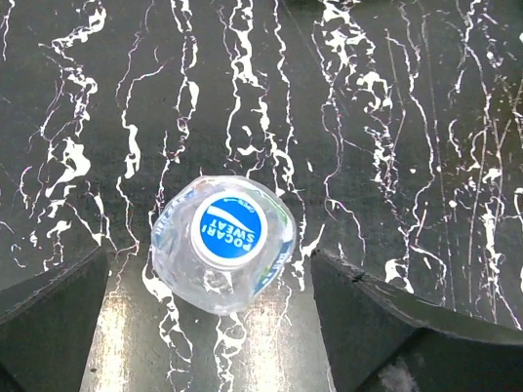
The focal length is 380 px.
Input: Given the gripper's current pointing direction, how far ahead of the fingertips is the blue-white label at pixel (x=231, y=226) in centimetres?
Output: 0.8 cm.
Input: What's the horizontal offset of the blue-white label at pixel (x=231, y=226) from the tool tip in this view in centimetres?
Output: Right by 0.9 cm.
